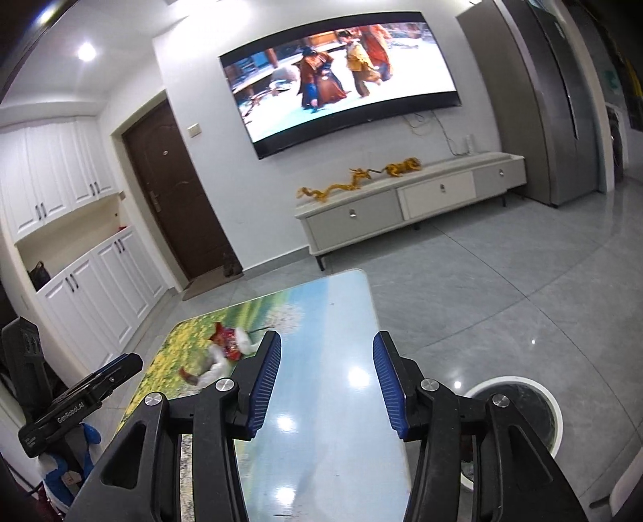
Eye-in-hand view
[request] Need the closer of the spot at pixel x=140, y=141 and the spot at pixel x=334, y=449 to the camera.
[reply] The spot at pixel x=334, y=449
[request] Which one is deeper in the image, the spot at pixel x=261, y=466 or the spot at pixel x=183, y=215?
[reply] The spot at pixel x=183, y=215
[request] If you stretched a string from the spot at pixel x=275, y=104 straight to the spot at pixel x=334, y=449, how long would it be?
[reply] 1.72 meters
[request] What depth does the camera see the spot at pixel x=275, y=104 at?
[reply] 1.31 meters
